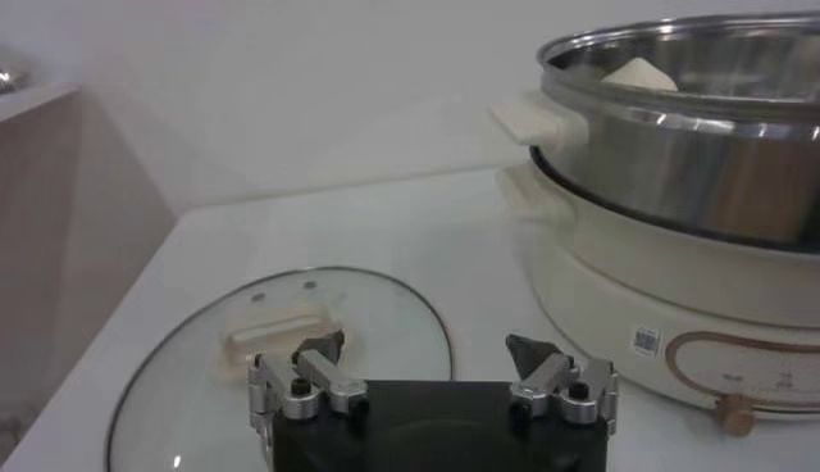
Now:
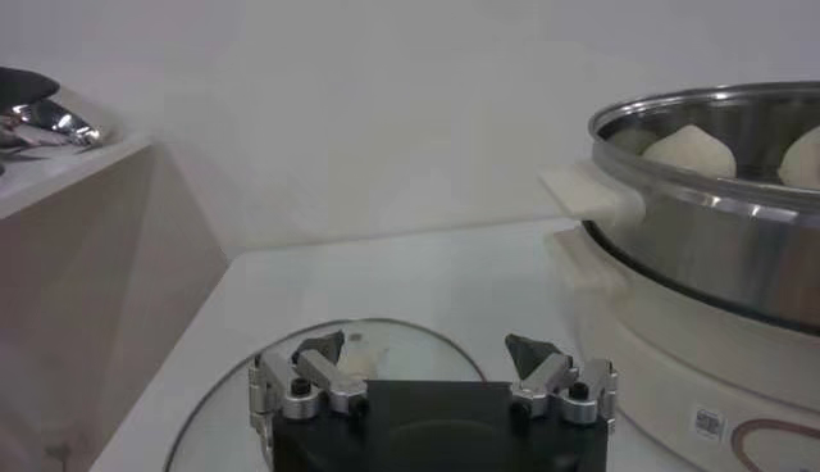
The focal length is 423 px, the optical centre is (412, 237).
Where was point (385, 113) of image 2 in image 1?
[333, 55]
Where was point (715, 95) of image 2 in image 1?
[661, 29]
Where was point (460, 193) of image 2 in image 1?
[415, 141]
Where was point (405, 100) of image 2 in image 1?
[354, 41]
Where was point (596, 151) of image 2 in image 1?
[544, 79]
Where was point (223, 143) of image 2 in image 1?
[157, 89]
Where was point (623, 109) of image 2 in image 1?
[572, 42]
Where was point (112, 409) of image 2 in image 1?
[58, 381]
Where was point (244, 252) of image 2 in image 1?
[190, 208]
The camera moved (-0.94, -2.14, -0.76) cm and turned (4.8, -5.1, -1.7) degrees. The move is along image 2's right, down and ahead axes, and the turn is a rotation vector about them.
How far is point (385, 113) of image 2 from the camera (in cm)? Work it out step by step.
In image 1: (333, 55)
Lens distortion: small
With the camera's turn undone = (333, 55) rotated by (-4.8, 5.1, 1.7) degrees = (378, 96)
Shift in y = 96 - 113 = -17 px
Pixels from centre = 96 - 237 = -141 px
Depth = (focal length × move down - pixels from centre × move ahead) / shift = (423 × (-2.14) - (-141) × (-0.76)) / (-17) = (-905.22 - 107.16) / (-17) = -1012.38 / (-17) = 59.6 cm
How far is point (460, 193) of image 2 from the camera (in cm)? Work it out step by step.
In image 1: (415, 141)
Lens distortion: small
With the camera's turn undone = (415, 141) rotated by (-4.8, 5.1, 1.7) degrees = (455, 178)
Shift in y = 178 - 193 = -15 px
Pixels from centre = 178 - 237 = -59 px
Depth = (focal length × move down - pixels from centre × move ahead) / shift = (423 × (-2.14) - (-59) × (-0.76)) / (-15) = (-905.22 - 44.84) / (-15) = -950.06 / (-15) = 63.3 cm
